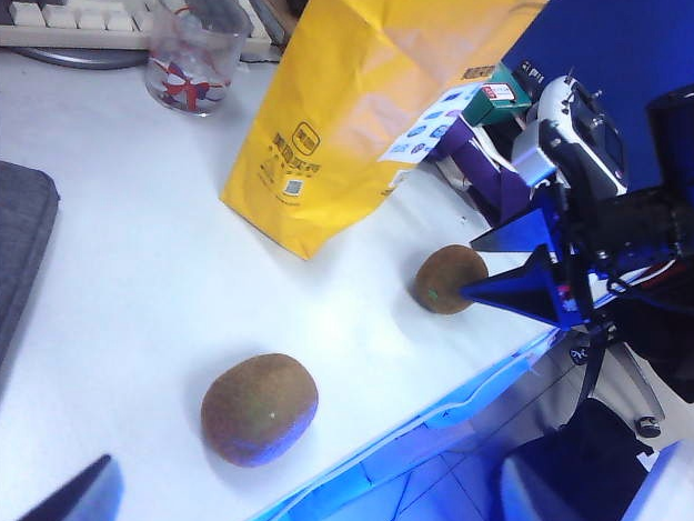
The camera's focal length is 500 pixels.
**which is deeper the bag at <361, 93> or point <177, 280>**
point <177, 280>

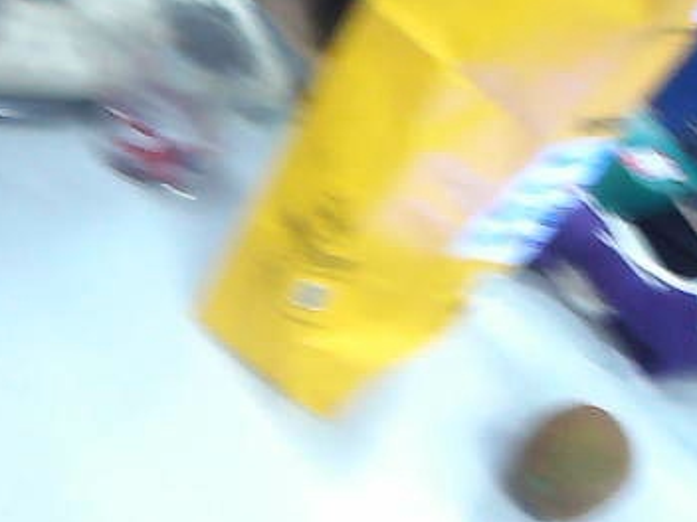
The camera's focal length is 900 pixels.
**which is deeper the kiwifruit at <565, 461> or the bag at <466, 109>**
kiwifruit

